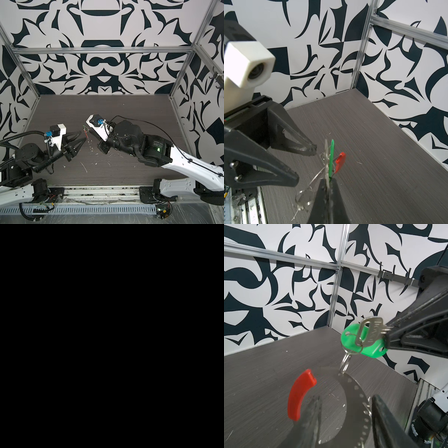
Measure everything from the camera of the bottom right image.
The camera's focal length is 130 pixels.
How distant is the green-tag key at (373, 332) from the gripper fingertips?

5.4 centimeters

